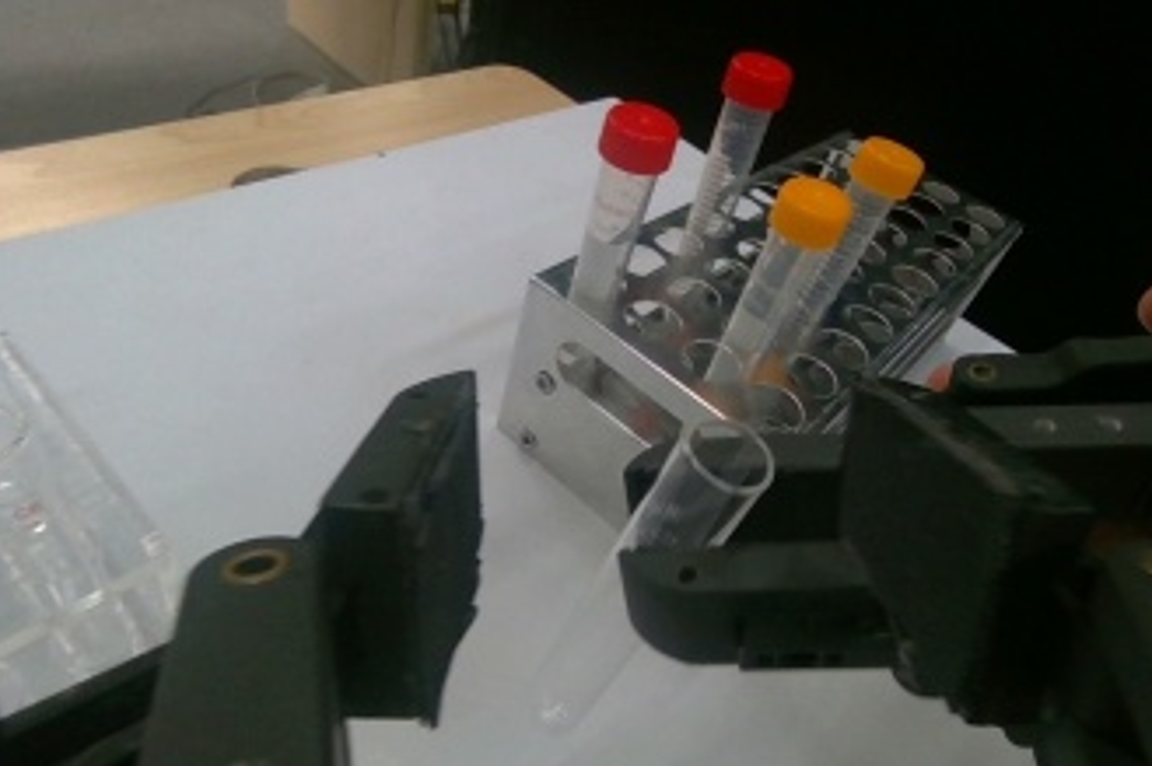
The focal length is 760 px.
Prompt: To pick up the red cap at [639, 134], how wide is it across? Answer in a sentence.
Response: To fit around the red cap at [639, 134], the fingers should spread 0.8 inches.

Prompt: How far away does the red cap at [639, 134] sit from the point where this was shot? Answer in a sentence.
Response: The red cap at [639, 134] has a depth from the camera of 8.0 inches.

